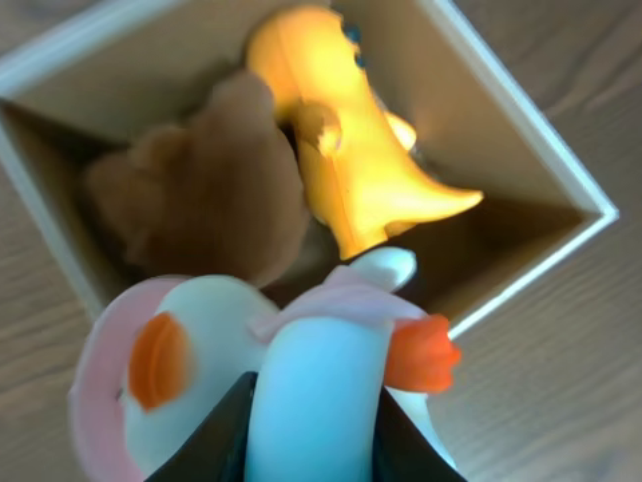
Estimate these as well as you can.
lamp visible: No
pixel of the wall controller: Not in frame
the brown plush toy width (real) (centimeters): 9
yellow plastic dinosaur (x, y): [353, 159]
